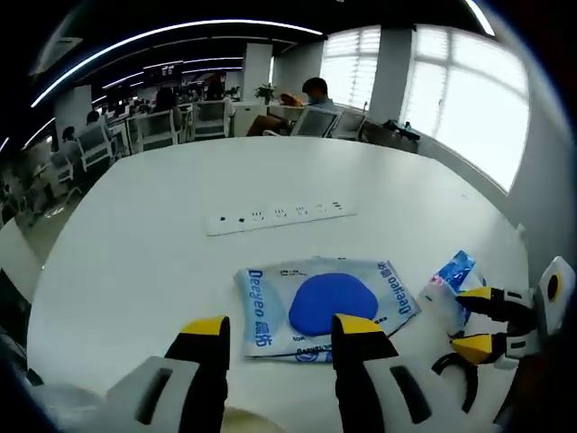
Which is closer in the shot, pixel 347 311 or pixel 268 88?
pixel 347 311

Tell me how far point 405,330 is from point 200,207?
40.5cm

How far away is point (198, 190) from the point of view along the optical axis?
1.297 ft

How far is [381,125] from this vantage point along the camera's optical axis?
2035mm

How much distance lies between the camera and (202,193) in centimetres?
38.8

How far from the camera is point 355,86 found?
267.8 cm

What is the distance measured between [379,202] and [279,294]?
365 millimetres

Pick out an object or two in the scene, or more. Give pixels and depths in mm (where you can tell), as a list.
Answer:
- potted plant (265, 91): 2889 mm
- blue wipes pack (326, 304): 202 mm
- windows (469, 98)
- round white table (135, 253): 241 mm

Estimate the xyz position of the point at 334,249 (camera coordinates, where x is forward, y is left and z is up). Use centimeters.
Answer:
(29.8, -7.7, -3.2)

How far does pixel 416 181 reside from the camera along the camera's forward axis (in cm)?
63.4

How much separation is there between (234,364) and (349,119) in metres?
2.70

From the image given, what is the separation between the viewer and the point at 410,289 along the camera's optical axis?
0.804ft

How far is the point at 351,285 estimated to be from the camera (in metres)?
0.22

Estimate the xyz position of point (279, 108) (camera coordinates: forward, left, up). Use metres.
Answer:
(2.667, 0.098, 1.968)

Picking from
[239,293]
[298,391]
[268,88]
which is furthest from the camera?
[268,88]

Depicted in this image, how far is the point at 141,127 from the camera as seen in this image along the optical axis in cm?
168.2

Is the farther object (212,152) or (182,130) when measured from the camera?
(182,130)

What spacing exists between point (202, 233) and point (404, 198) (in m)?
0.54
